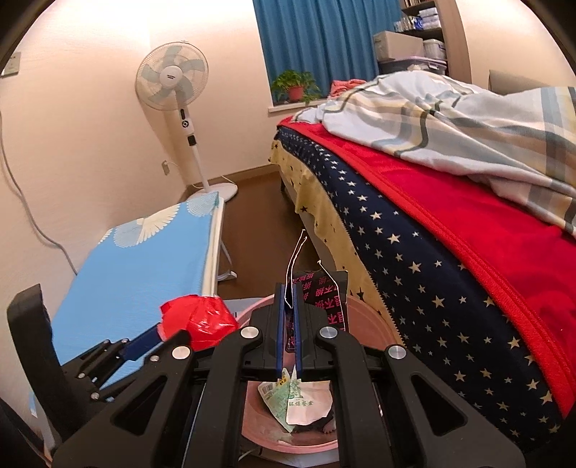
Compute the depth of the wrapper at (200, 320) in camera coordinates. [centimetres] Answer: Somewhere near 18.7 cm.
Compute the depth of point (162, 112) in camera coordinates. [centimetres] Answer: Somewhere near 121.0 cm.
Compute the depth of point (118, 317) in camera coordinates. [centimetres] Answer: Somewhere near 30.0 cm.
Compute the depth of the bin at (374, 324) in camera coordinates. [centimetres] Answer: Somewhere near 28.6 cm.
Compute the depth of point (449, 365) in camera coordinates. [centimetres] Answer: Somewhere near 13.4 cm.
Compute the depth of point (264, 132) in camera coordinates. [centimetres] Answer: Somewhere near 148.9 cm.
